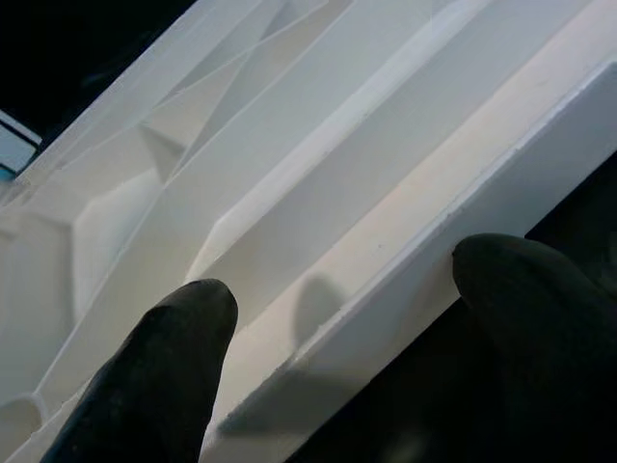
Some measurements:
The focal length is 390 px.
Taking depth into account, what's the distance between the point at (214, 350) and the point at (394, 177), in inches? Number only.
4
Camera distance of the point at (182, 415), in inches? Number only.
3
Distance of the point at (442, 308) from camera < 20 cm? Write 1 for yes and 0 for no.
1
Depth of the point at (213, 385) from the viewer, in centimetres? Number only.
8
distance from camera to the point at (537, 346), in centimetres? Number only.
7
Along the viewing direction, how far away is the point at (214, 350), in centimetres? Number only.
9
